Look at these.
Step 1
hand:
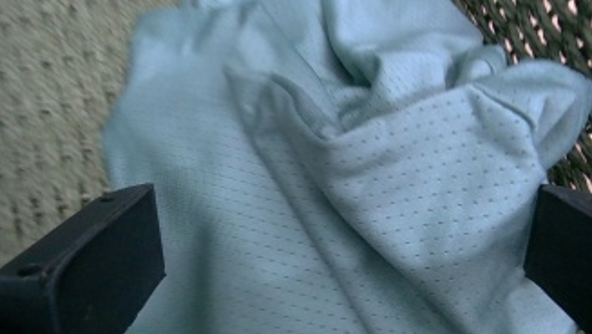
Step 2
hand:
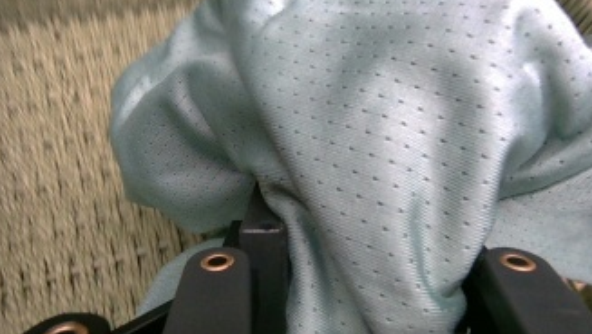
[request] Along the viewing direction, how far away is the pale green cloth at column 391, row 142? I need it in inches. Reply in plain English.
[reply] Maybe 2.9 inches.
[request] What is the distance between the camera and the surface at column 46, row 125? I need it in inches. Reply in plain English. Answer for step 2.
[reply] Estimated at 8.1 inches.
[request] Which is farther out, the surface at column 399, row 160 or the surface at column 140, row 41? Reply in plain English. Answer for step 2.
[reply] That would be the surface at column 140, row 41.
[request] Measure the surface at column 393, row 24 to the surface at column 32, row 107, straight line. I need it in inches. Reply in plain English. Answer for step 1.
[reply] My estimate is 6.5 inches.
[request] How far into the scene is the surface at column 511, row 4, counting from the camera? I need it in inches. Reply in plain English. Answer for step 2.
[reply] The depth is 3.1 inches.
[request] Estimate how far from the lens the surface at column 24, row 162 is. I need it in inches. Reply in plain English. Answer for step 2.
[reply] Estimated at 7.7 inches.
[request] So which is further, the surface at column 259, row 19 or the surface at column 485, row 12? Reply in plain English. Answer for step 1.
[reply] the surface at column 485, row 12
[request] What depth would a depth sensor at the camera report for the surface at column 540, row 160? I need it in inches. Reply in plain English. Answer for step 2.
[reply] The camera is 3.2 inches from the surface at column 540, row 160.
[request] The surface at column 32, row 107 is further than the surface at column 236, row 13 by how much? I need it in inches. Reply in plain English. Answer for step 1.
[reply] That's about 1.2 inches.
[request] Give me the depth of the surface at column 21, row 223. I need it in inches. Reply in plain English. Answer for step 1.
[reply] 6.6 inches, roughly.
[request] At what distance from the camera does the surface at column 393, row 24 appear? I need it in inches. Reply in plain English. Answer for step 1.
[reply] 6.6 inches, roughly.
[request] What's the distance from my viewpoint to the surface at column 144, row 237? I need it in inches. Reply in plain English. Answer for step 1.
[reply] Its depth is about 3.4 inches.
